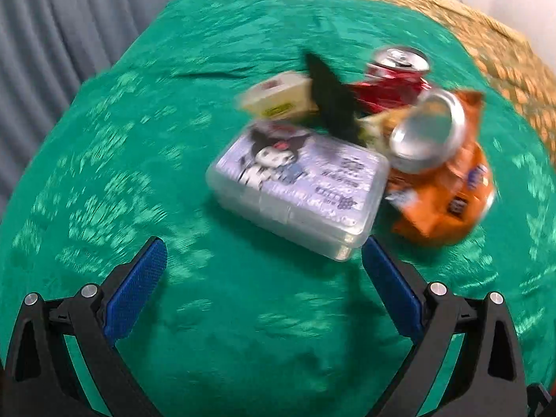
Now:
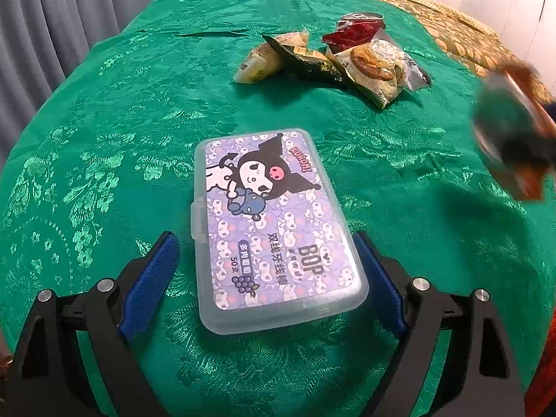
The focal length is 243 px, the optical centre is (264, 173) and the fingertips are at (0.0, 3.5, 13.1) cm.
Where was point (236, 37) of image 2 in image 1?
[235, 80]
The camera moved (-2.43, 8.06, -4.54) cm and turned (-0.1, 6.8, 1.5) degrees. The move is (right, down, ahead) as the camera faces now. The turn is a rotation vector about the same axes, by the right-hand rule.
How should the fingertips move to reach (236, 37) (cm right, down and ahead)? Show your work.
In image 1: (235, 80)
Lens distortion: too large to triangulate
Depth by eye: about 27.5 cm
Right of the camera: about -3.6 cm
Down from the camera: about -17.4 cm
From the fingertips = (right, down, depth) - fingertips = (-3.6, -17.4, 27.5) - (0.0, 3.5, 13.1) = (-3.6, -20.9, 14.4) cm
Would the fingertips close on that exact spot? no
